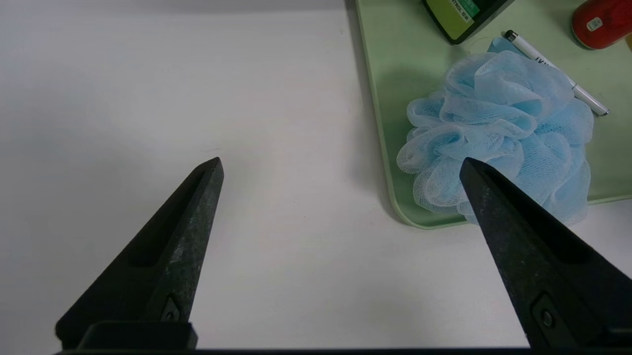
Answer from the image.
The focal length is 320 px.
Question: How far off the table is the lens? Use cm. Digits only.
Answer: 27.9

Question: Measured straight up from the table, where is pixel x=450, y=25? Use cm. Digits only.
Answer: 1.7

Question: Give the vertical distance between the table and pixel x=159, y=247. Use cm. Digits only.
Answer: 19.6

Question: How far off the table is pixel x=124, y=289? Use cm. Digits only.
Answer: 20.5

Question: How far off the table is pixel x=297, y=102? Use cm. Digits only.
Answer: 0.0

